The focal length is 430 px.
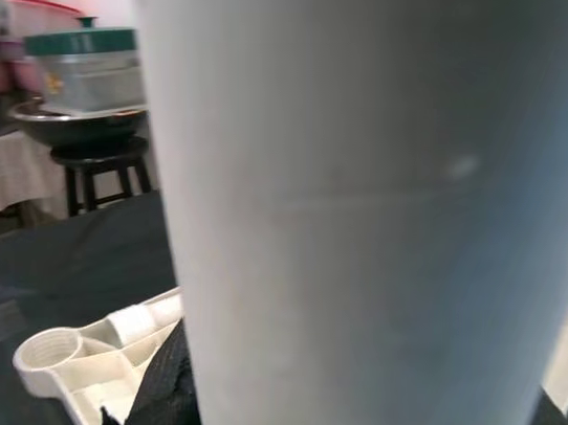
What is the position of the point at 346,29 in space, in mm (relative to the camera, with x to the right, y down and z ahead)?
(6, -17, 40)

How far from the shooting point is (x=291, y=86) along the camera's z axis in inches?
1.65

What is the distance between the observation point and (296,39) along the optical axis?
1.61 inches

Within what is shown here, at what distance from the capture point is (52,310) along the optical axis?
452 mm

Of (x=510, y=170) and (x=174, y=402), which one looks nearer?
(x=510, y=170)

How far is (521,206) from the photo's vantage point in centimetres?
4.6

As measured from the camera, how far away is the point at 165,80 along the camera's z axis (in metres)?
0.05

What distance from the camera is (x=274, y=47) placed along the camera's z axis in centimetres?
4.2

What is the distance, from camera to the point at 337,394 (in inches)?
2.07

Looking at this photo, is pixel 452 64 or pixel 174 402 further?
pixel 174 402

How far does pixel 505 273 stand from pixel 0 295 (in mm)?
571

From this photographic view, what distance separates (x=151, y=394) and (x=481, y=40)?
2.59 inches

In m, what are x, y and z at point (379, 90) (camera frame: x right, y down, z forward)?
(0.009, -0.012, 0.040)

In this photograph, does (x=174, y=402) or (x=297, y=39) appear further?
(x=174, y=402)

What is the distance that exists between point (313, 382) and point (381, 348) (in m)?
0.01

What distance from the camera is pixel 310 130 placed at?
43 millimetres

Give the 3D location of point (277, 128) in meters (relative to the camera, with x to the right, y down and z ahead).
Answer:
(-0.001, -0.009, 0.044)

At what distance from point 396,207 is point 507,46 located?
0.060ft

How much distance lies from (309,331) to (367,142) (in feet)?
0.08

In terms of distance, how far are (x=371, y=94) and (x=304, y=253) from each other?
1.8cm

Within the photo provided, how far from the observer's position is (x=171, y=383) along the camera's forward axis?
0.07 metres
